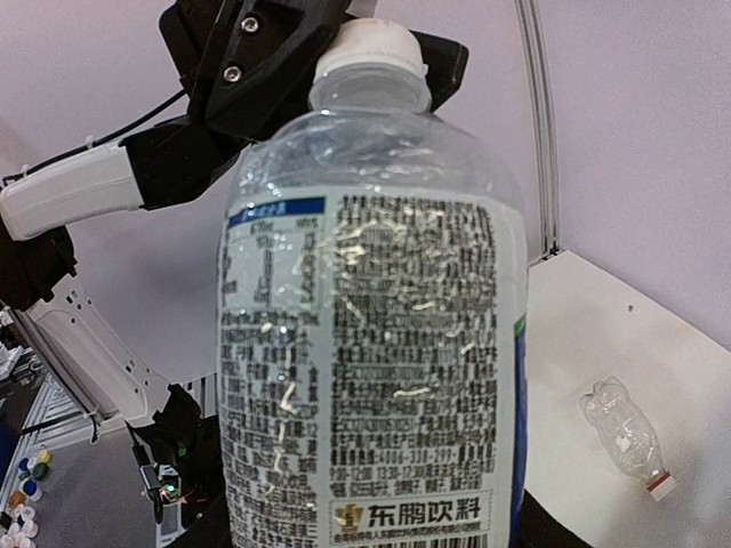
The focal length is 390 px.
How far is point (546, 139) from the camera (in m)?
0.681
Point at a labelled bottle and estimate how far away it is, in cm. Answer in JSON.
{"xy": [374, 263], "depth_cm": 5.8}
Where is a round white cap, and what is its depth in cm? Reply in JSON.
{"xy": [367, 40], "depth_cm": 8.7}
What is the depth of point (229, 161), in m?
0.260
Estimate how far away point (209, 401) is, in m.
0.622
